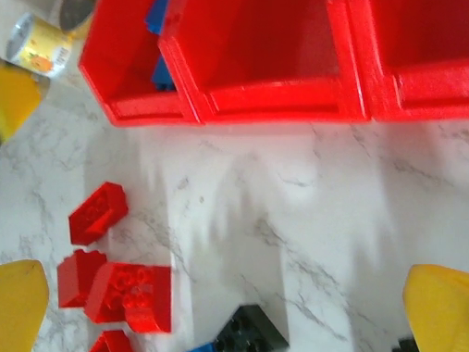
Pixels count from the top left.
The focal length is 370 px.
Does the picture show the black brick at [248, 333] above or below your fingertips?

Below.

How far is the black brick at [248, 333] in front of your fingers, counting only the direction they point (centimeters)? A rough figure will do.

~7 cm.

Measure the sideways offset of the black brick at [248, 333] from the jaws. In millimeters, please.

Right 13 mm.

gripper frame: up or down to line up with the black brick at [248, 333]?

Down.

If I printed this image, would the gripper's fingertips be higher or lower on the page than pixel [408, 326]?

Higher.

